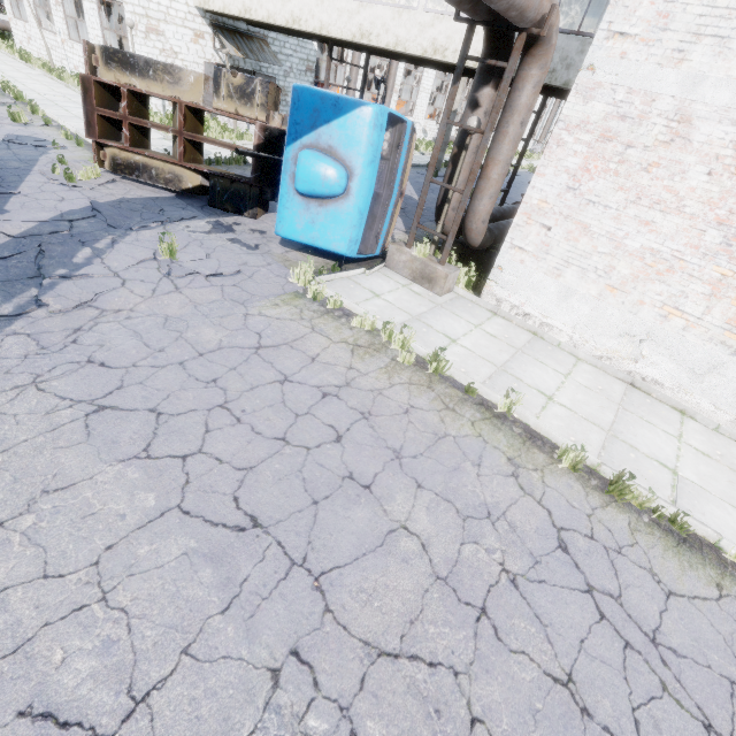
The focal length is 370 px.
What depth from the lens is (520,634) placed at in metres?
3.38

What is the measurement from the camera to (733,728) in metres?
3.16

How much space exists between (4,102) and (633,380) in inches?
878

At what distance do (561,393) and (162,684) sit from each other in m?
6.58

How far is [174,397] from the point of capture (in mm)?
4680

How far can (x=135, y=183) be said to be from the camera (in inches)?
405

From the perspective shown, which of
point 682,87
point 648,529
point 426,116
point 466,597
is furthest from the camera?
point 426,116

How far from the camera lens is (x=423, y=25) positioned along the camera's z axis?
11.2 meters

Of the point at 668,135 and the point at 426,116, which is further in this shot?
the point at 426,116

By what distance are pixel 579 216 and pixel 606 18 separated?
9.60 feet

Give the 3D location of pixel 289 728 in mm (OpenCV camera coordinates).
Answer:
(-555, 2541, 2594)

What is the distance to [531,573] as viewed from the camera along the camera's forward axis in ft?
12.7

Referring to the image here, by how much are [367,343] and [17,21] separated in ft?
118

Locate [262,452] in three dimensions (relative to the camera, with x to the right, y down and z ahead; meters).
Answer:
(-1.24, 0.99, 4.32)

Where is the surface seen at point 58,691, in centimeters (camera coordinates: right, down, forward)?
(-210, 220, 250)

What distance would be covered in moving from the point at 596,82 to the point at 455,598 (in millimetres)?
8100

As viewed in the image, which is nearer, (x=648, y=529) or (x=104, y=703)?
(x=104, y=703)

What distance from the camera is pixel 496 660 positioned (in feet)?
10.4

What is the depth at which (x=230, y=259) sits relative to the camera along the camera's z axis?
795 centimetres

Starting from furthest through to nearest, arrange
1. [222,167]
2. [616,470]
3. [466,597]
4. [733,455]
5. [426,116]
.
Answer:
[426,116] > [222,167] > [733,455] > [616,470] > [466,597]

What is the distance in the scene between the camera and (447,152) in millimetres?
31281

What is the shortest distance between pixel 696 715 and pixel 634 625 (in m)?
0.68

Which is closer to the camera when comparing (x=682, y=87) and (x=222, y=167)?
(x=682, y=87)
